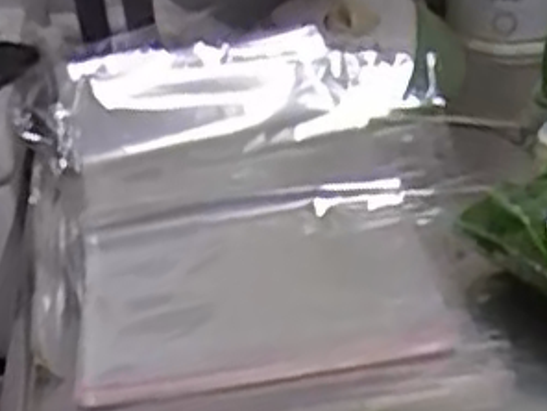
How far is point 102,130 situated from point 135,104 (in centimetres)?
5.5

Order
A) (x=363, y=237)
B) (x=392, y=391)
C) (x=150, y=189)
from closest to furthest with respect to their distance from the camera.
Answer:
1. (x=392, y=391)
2. (x=363, y=237)
3. (x=150, y=189)

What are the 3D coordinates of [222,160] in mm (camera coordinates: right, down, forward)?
(-42, -38, 897)

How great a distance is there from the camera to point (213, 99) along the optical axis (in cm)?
94.1

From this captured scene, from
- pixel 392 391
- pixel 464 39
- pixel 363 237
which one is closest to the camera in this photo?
pixel 392 391

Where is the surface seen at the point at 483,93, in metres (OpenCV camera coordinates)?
(0.226, -0.121, 1.144)

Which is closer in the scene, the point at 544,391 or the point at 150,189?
the point at 544,391

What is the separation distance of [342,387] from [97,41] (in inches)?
17.98

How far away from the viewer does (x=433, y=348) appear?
2.312 ft

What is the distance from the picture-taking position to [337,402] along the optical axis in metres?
0.689

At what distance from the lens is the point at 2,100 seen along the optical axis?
0.987 m

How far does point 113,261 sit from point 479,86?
48.3cm

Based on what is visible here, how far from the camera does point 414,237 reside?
803 mm

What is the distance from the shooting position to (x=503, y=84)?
1092mm

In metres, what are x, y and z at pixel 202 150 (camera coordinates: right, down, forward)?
(-0.059, -0.046, 0.906)

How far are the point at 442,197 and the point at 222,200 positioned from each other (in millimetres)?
177

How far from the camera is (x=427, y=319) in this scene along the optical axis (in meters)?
0.735

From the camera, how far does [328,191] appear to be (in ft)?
2.652

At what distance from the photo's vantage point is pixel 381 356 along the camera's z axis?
70.9 centimetres

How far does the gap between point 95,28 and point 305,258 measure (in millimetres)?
324

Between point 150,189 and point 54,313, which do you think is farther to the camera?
point 150,189

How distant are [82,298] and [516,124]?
40.5cm

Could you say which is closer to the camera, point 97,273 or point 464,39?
point 97,273
